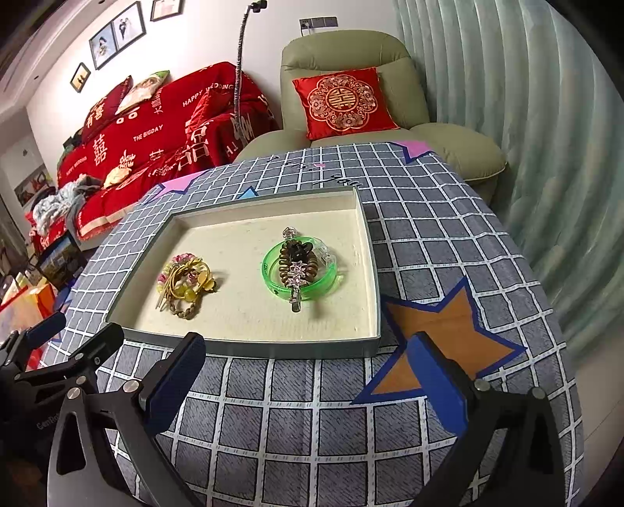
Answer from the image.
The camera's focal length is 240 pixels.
**the depth at the silver hair clip at column 296, row 285?**
8.5 inches

**the depth at pixel column 353, row 216?**
12.1 inches

**the depth at pixel column 176, row 436?**
5.7 inches

**the depth at pixel column 295, row 406?**
6.3 inches

**the depth at pixel column 126, row 415?**
1.9 inches

**the depth at the shallow grey tray at column 273, row 349?**
6.8 inches

